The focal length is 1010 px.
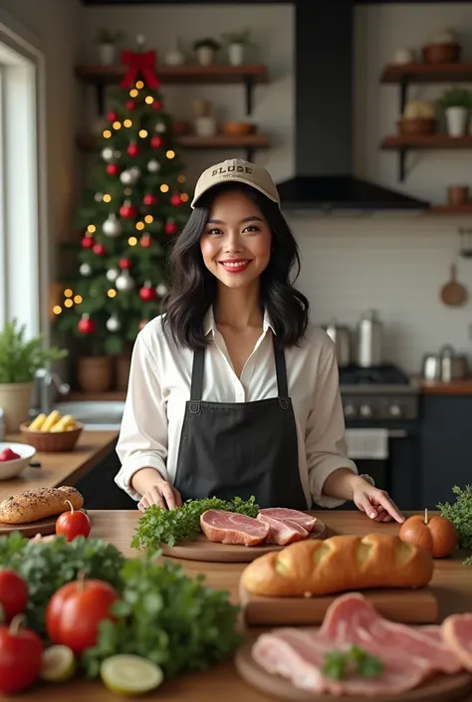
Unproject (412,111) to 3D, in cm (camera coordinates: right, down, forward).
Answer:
(101, -137, 576)

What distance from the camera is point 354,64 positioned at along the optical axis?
236 inches

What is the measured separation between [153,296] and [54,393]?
2.46 ft

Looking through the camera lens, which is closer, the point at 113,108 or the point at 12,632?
the point at 12,632

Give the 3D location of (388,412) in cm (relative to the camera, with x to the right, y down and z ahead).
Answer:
(82, 33, 538)

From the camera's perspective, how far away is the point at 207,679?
1.50 meters

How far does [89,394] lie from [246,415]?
2.90 m

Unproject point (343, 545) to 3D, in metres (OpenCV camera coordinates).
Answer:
(0.19, 0.34, 1.76)

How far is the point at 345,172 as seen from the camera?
5852mm

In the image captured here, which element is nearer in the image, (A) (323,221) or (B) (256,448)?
(B) (256,448)

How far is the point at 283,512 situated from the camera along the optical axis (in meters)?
2.25

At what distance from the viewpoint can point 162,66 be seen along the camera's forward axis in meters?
5.77

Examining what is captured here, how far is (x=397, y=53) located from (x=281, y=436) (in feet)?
12.1

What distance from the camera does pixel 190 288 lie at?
280 centimetres

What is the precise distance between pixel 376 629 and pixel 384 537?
0.89 ft

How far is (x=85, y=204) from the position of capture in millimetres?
5516

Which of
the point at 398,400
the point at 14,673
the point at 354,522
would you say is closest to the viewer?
the point at 14,673

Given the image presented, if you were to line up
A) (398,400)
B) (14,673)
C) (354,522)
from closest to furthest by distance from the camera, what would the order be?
(14,673)
(354,522)
(398,400)

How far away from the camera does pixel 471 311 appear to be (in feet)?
19.9

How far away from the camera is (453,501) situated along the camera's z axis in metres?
5.34

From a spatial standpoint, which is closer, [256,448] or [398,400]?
[256,448]

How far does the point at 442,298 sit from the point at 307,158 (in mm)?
1168

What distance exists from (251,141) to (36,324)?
169 centimetres
